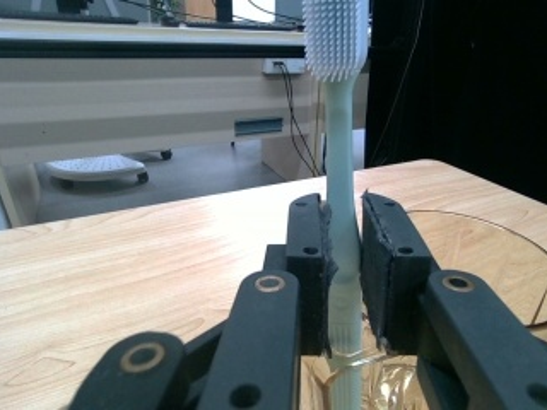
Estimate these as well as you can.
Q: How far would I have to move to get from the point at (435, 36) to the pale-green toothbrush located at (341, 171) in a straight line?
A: approx 147.5 centimeters
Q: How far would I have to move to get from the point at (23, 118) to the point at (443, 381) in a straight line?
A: approx 150.1 centimeters
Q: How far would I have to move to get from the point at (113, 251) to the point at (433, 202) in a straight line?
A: approx 33.5 centimeters
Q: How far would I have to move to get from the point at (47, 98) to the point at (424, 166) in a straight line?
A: approx 124.9 centimeters
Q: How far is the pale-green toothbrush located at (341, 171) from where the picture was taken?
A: That's 9.3 centimeters.
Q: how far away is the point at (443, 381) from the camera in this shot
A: About 6.7 centimeters from the camera.
